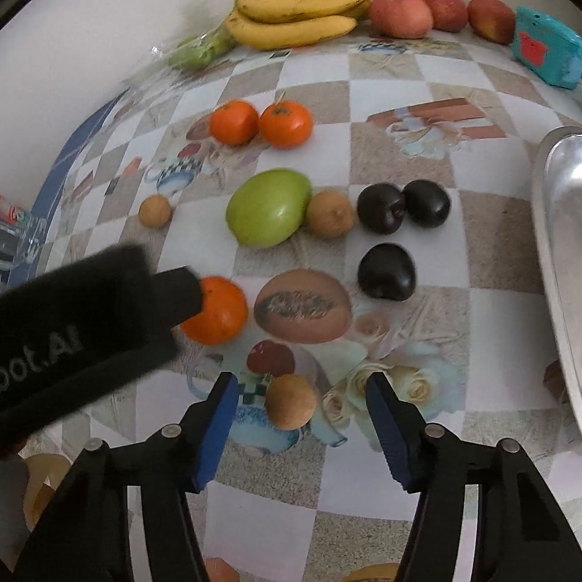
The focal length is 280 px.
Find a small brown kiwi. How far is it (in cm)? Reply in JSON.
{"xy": [329, 215], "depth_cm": 12.8}
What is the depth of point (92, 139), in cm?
31.3
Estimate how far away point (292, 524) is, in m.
0.12
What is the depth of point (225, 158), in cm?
18.9
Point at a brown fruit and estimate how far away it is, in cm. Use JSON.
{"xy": [292, 401], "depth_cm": 11.4}
